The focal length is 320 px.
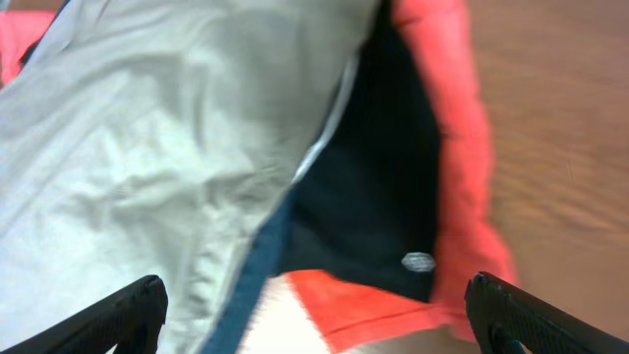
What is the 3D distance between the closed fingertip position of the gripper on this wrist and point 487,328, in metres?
0.049

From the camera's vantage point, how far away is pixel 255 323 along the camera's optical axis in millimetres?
289

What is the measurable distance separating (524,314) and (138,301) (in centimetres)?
9.2

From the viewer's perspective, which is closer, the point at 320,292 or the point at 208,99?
the point at 208,99

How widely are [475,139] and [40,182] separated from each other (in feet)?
1.240

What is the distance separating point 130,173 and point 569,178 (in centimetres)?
39.0

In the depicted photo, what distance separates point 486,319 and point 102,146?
0.945 ft

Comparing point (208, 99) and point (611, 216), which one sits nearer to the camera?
point (208, 99)

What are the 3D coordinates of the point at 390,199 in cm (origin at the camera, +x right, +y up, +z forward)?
(6.5, -1.9, 28.3)

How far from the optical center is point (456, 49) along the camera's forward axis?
0.981 feet

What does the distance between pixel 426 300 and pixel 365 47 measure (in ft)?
0.758

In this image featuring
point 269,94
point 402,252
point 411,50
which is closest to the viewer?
point 269,94

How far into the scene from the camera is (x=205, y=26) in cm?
26.6

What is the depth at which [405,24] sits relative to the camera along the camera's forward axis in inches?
11.88

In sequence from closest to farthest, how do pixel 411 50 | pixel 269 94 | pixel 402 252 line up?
pixel 269 94, pixel 402 252, pixel 411 50

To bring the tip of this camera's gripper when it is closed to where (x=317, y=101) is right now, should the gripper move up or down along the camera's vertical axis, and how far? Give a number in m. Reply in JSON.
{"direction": "up", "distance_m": 0.093}

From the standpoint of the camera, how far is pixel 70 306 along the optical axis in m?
0.254

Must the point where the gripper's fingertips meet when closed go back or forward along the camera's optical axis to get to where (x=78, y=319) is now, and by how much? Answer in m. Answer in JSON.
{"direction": "back", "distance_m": 0.030}

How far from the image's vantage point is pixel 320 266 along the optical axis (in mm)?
276

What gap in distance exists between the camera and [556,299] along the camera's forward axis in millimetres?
286

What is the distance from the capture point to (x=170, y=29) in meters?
0.266

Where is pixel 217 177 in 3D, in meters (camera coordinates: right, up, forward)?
(-0.077, 0.000, 0.248)

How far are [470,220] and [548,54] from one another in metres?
0.186

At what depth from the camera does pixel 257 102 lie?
0.250 metres

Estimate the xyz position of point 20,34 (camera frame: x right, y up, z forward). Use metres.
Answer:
(-0.292, 0.141, 0.312)

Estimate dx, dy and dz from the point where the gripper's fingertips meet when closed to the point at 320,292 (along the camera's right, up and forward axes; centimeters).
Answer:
(0.4, -6.9, 19.0)
